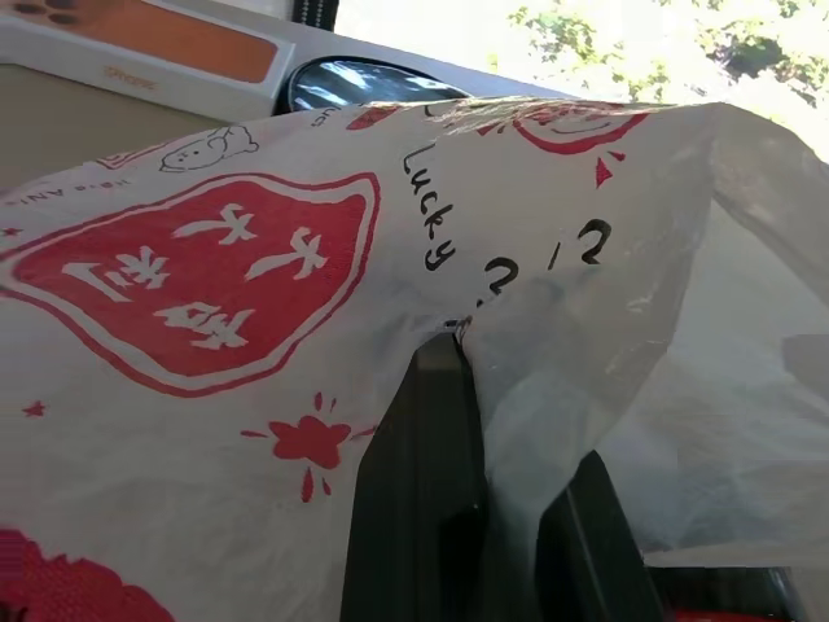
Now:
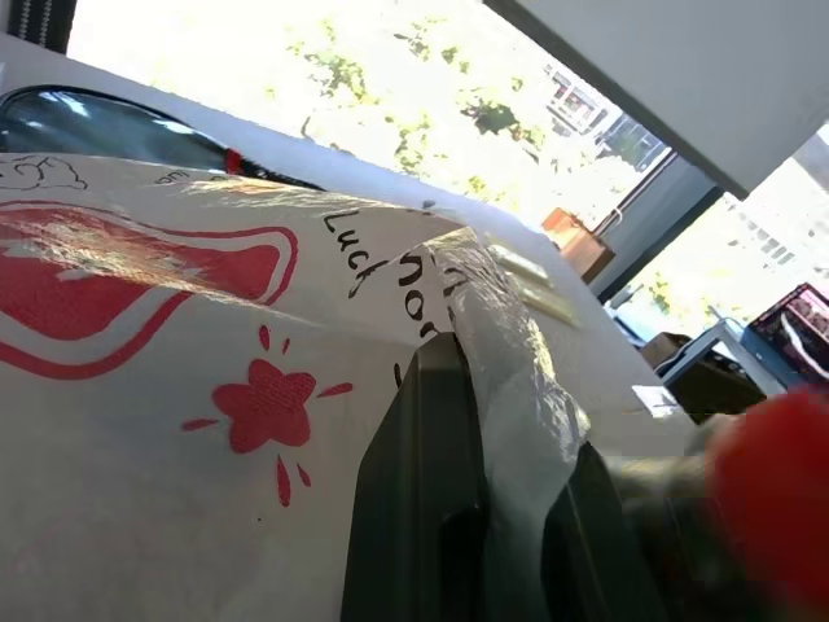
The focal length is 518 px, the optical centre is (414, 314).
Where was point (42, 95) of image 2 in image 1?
[322, 65]
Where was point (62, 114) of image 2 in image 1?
[336, 80]
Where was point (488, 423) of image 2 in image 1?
on the gripper
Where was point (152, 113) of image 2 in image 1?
[406, 72]
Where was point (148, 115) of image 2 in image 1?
[402, 75]
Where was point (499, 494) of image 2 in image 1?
on the gripper
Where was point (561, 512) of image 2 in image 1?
on the gripper
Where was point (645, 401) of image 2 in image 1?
out of view
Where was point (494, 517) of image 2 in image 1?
on the gripper
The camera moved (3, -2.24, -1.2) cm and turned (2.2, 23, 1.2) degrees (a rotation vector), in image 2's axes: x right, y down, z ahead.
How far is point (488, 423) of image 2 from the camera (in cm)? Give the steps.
Match in image 1: it moves with the camera, so can't triangulate
Depth by eye ≈ 7.1 cm
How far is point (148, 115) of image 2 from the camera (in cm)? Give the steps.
Match in image 1: (402, 75)
Lens distortion: small
Without the rotation = (402, 75) rotated by (-2.2, -23, -1.2) degrees = (177, 80)
Disparity in y = 80 - 115 = -35 px
Pixels from centre = 80 - 314 = -234 px
Depth = (focal length × move down - pixels from centre × move ahead) / disparity = (518 × (-2.24) - (-234) × (-1.2)) / (-35) = (-1160.32 - 280.8) / (-35) = -1441.12 / (-35) = 41.2 cm
